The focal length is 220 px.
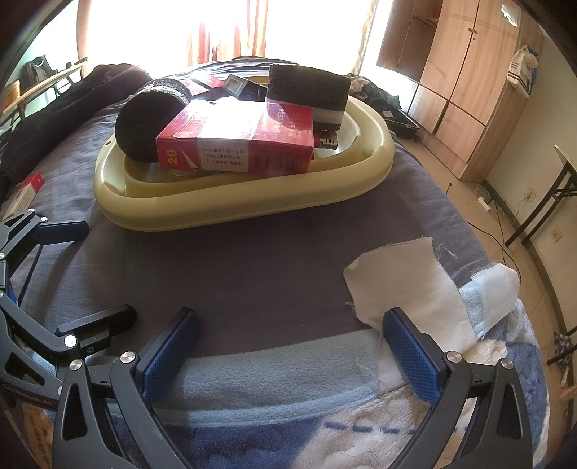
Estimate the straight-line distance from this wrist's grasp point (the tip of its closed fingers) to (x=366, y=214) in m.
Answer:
0.075

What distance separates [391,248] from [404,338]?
0.192 feet

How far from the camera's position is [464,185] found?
113.9cm

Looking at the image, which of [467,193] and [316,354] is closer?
[316,354]

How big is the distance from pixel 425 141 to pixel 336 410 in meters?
1.844

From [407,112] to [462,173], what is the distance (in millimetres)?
701

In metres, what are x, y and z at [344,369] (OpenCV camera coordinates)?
(0.022, 0.049, 0.077)

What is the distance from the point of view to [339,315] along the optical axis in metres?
0.095

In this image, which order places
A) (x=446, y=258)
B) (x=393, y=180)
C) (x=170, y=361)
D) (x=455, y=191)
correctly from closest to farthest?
(x=170, y=361) < (x=446, y=258) < (x=393, y=180) < (x=455, y=191)

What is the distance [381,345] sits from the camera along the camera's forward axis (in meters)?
0.086

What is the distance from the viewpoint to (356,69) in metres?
1.395

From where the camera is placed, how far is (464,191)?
1.087 meters

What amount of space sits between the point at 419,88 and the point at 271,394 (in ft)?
6.516

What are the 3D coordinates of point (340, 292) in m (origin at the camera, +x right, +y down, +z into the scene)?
(0.024, 0.022, 0.103)

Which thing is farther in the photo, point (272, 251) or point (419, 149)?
point (419, 149)

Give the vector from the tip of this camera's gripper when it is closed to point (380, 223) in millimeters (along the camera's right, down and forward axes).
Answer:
(56, -51, 3)

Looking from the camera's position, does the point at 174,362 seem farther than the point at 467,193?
No

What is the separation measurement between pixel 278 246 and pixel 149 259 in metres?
0.072

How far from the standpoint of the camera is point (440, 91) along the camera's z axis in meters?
1.027

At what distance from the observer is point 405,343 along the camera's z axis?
72mm

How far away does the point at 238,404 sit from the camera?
0.067 m

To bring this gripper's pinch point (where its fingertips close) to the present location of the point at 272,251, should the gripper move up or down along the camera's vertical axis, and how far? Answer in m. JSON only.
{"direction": "up", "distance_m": 0.034}

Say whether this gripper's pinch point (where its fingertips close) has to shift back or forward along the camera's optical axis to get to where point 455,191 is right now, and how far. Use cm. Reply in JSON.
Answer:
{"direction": "forward", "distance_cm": 93.4}

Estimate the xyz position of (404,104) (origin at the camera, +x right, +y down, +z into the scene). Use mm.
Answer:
(954, -1183, 1399)

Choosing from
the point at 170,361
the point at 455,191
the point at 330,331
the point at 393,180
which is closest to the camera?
the point at 170,361

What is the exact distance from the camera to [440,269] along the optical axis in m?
0.108

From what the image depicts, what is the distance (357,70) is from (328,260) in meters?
2.060
